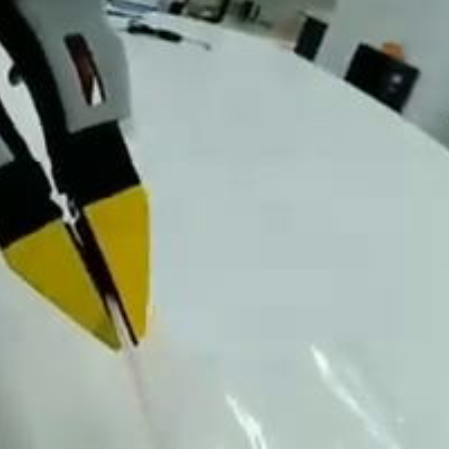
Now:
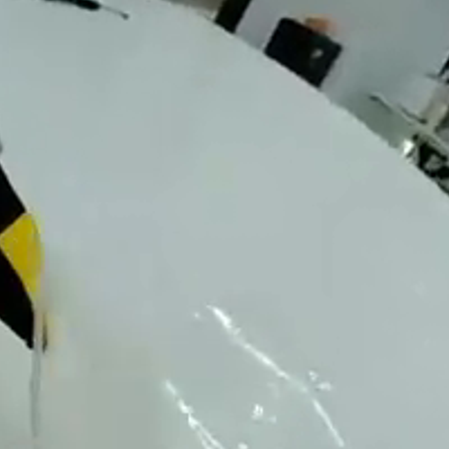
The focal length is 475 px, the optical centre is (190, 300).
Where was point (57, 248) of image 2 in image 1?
[154, 257]
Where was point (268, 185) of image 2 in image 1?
[352, 204]
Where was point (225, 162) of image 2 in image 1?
[310, 183]
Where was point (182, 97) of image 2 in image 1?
[266, 123]
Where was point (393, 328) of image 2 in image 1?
out of view
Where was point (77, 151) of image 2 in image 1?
[169, 172]
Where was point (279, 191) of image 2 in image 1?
[363, 210]
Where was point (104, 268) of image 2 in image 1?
[198, 276]
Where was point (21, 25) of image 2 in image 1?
hidden
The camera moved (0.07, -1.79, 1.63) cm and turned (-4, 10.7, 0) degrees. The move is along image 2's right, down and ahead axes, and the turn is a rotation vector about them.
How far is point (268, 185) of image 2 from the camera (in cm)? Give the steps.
In image 1: (352, 204)
Lens distortion: too large to triangulate
Depth ≈ 51.2 cm
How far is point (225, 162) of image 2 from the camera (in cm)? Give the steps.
In image 1: (310, 183)
Lens distortion: too large to triangulate
Depth ≈ 51.0 cm
